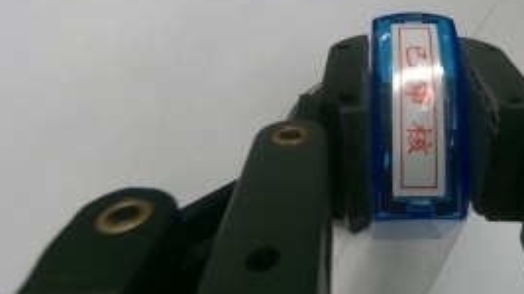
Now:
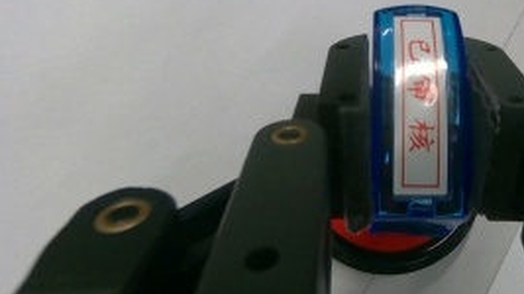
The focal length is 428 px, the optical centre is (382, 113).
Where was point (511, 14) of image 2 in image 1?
[476, 18]
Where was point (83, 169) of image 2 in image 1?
[108, 143]
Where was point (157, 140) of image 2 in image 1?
[171, 119]
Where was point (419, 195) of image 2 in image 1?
moved
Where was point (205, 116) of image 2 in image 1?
[212, 100]
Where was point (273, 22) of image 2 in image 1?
[271, 24]
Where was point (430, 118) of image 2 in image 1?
moved
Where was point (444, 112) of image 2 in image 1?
moved
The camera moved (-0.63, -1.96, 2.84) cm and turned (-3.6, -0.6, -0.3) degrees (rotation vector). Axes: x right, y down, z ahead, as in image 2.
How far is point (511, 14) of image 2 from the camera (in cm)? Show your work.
Same point in image 1: (476, 18)
Lens distortion: small
Without the rotation = (476, 18) rotated by (3.6, 0.6, 0.3) degrees = (483, -10)
Shift in x = 483 − 511 = -28 px
Pixels from centre = 483 − 382 = 101 px
Depth = (focal length × move right − pixels from centre × move ahead) ÷ shift = (428 × (-0.63) − 101 × 2.84) ÷ (-28) = (-269.64 − 286.84) ÷ (-28) = -556.48 ÷ (-28) = 19.9 cm
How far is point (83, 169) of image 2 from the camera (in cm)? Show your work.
Same point in image 1: (108, 143)
Lens distortion: small
Without the rotation = (108, 143) rotated by (3.6, 0.6, 0.3) degrees = (115, 115)
Shift in y = 115 − 169 = -54 px
Pixels from centre = 115 − 113 = 2 px
Depth = (focal length × move down − pixels from centre × move ahead) ÷ shift = (428 × (-1.96) − 2 × 2.84) ÷ (-54) = (-838.88 − 5.68) ÷ (-54) = -844.56 ÷ (-54) = 15.6 cm
